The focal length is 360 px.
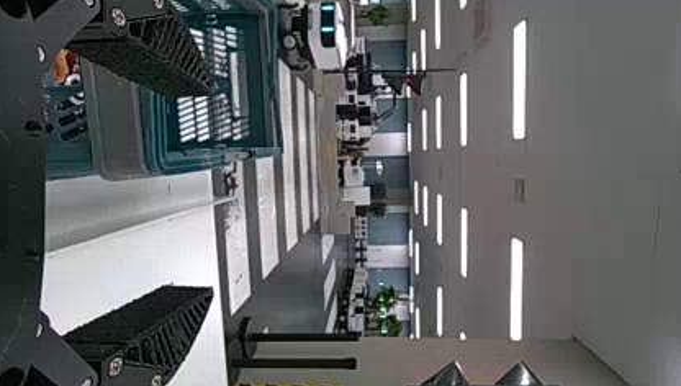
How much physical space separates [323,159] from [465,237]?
3.053 m

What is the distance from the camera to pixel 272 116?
1.603 ft

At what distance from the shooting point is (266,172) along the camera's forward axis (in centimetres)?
341.4

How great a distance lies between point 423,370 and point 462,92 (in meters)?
5.078

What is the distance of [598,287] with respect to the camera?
8.578 ft

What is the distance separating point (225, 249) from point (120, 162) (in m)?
2.356

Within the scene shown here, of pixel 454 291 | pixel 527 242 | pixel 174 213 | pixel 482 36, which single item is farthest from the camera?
pixel 454 291

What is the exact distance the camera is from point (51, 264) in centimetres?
32.3

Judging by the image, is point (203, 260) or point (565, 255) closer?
point (203, 260)

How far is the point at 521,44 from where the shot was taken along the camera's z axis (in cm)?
381.1

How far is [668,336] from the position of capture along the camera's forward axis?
2.003m

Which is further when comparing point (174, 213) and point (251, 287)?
point (251, 287)

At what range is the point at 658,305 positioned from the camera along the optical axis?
2.060m

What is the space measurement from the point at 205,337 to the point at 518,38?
436.5 centimetres

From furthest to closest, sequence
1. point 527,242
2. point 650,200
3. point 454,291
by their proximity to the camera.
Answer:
point 454,291 → point 527,242 → point 650,200

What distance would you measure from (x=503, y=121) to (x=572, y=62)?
1.600 meters

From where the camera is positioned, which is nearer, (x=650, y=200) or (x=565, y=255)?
(x=650, y=200)

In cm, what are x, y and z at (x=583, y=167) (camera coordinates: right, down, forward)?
(192.1, -20.1, 277.0)

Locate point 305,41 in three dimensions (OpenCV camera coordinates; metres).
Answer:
(-0.414, -1.791, 4.175)

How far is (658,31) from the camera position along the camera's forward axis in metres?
2.028

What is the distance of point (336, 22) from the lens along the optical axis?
4.027 m

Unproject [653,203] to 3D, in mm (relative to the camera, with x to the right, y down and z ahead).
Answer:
(1864, 63, 2080)

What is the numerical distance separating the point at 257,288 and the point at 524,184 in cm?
301.2
